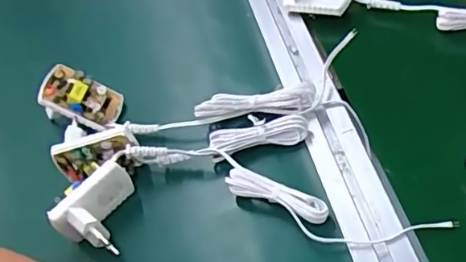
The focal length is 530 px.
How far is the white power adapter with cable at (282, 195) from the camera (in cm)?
38.4
